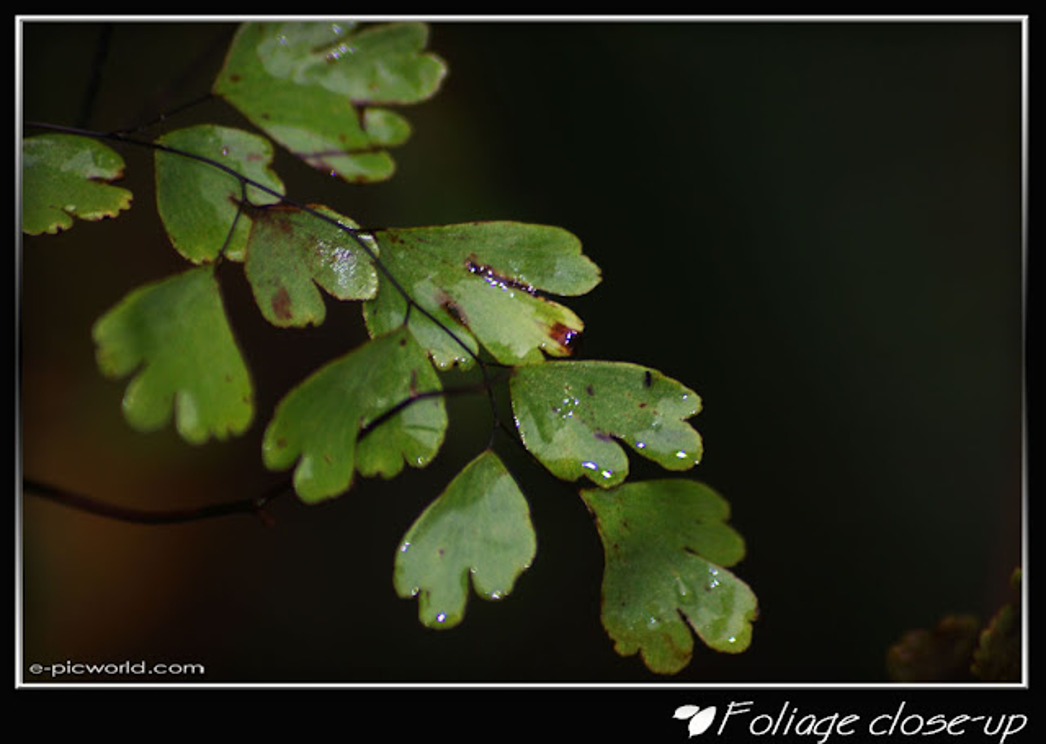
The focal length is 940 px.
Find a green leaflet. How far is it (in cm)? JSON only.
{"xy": [484, 290], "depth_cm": 7.2}
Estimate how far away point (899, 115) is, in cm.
8.5
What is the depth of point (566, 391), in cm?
7.2
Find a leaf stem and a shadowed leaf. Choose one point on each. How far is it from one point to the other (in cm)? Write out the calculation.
Leaf stem: at (326, 219), depth ≈ 7.3 cm
Shadowed leaf: at (670, 571), depth ≈ 7.5 cm
Difference in the image plane ≈ 3.9 cm
Depth difference = 7.5 - 7.3 = 0.2 cm
Straight-line distance = √(difference in the image plane² + depth difference²) = √(3.9² + 0.2²) = 3.9 cm
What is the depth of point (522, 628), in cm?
8.4
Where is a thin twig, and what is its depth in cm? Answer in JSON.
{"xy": [159, 515], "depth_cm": 8.2}
